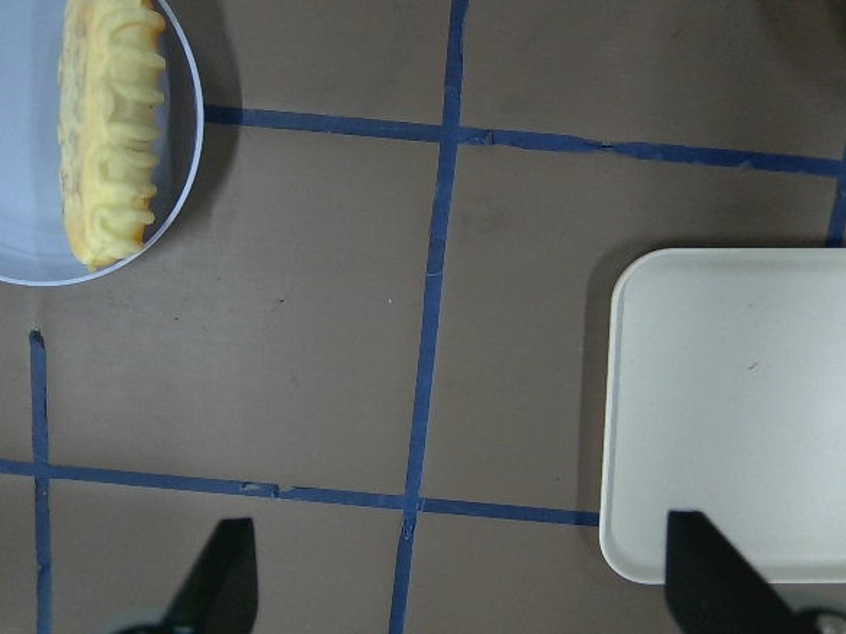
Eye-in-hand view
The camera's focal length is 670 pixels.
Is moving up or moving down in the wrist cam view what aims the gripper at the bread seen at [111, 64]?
Up.
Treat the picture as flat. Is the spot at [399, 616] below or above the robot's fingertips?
Below.
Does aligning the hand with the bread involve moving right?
No.
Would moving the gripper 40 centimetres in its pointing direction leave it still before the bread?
No.
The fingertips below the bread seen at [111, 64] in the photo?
Yes.
